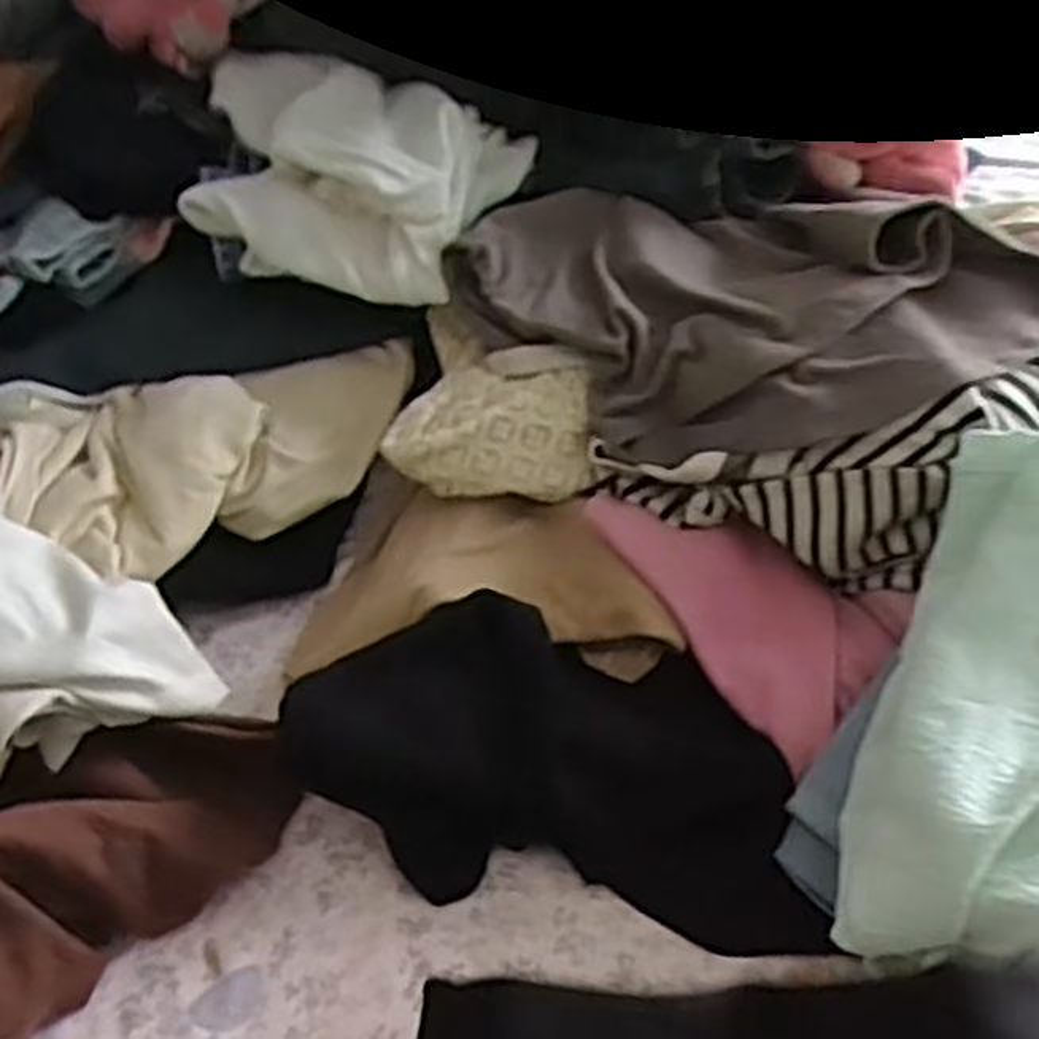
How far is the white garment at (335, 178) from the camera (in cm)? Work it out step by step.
Edge pixels: (211, 79), (534, 163)
Physical size ≈ 22.7 cm
Apparent size = sqrt((534 - 211)^2 + (163 - 79)^2) = 334 px
Focal length ≈ 1110 px
Depth = focal length * physical size / apparent size = 1110 * 22.7 / 334 = 75.4 cm
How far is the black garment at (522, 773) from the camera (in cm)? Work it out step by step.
Edge pixels: (279, 716), (786, 804)
Physical size ≈ 26.3 cm
Apparent size = sqrt((786 - 279)^2 + (804 - 716)^2) = 515 px
Depth = focal length * physical size / apparent size = 1110 * 26.3 / 515 = 56.7 cm
